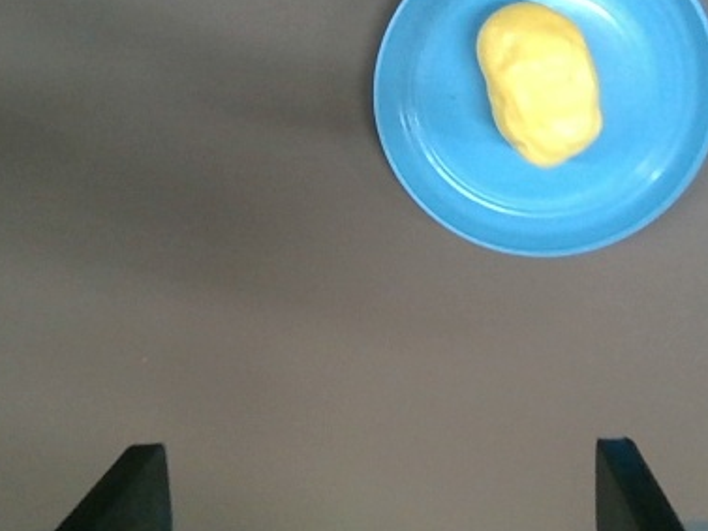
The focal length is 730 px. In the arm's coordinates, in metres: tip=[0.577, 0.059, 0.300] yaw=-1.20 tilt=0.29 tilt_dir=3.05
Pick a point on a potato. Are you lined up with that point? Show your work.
Potato: pixel (539, 81)
Going straight down, the gripper lands at: (472, 108)
Offset right in the picture ≈ 0.038 m
Offset up in the picture ≈ 0.026 m
Picture right, in the arm's axes = (cos(yaw), sin(yaw)) = (cos(-1.20), sin(-1.20)) = (0.362, -0.932)
Picture up, in the arm's axes = (-sin(yaw), cos(yaw)) = (0.932, 0.362)
Move = offset right × picture right + offset up × picture up = 0.038 × (0.362, -0.932) + 0.026 × (0.932, 0.362) = (0.038, -0.026) m
New position = tip + move = (0.577, 0.059) + (0.038, -0.026) = (0.615, 0.033) m
Distance to move = √(0.038² + (-0.026)²) = 0.046 m
Lined up (within 0.02 m)? 0.046 ≥ 0.02, so no
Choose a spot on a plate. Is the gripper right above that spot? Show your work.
Plate: pixel (436, 94)
Going straight down, the gripper lands at: (472, 108)
Offset right in the picture ≈ -0.022 m
Offset up in the picture ≈ 0.007 m
Picture right, in the arm's axes = (cos(yaw), sin(yaw)) = (cos(-1.20), sin(-1.20)) = (0.362, -0.932)
Picture up, in the arm's axes = (-sin(yaw), cos(yaw)) = (0.932, 0.362)
Move = offset right × picture right + offset up × picture up = -0.022 × (0.362, -0.932) + 0.007 × (0.932, 0.362) = (-0.001, 0.023) m
New position = tip + move = (0.577, 0.059) + (-0.001, 0.023) = (0.576, 0.082) m
Distance to move = √((-0.001)² + 0.023²) = 0.023 m
Lined up (within 0.02 m)? 0.023 ≥ 0.02, so no
